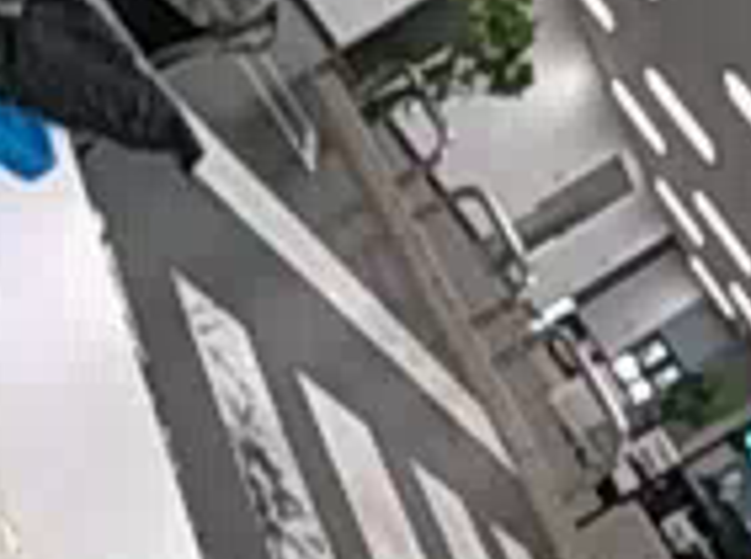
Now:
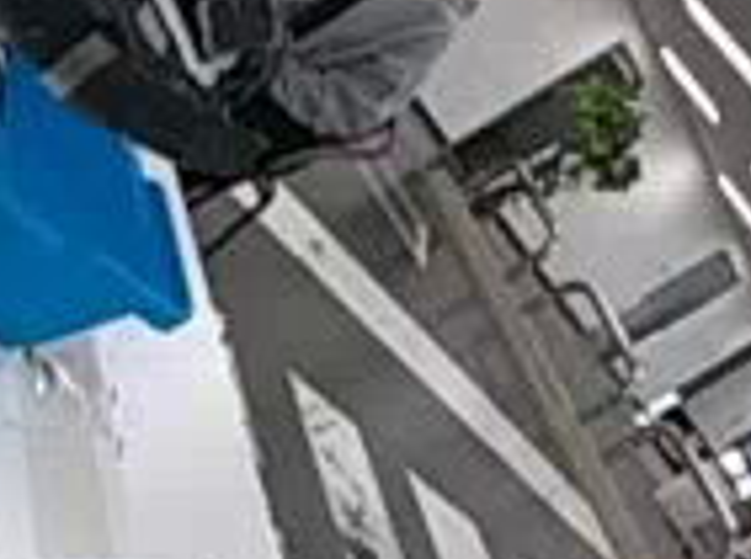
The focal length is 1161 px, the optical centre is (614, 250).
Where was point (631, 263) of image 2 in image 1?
[525, 170]
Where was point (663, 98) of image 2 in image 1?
[556, 2]
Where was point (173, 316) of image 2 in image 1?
[37, 166]
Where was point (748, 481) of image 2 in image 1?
[641, 386]
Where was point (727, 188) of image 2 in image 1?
[620, 94]
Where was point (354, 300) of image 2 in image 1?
[240, 203]
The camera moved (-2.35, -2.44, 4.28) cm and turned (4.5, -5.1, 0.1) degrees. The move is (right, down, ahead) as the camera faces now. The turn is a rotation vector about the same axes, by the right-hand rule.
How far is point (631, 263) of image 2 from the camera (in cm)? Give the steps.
Match in image 1: (525, 170)
Lens distortion: small
Without the rotation = (525, 170) rotated by (-4.5, 5.1, -0.1) degrees = (629, 262)
Disparity in x = 629 - 631 = -2 px, too small to triangulate
Depth by eye ~ 819.2 cm
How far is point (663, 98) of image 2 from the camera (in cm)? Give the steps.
Match in image 1: (556, 2)
Lens distortion: small
Without the rotation = (556, 2) rotated by (-4.5, 5.1, -0.1) degrees = (659, 96)
Disparity in x = 659 - 663 = -4 px, too small to triangulate
Depth by eye ~ 813.2 cm
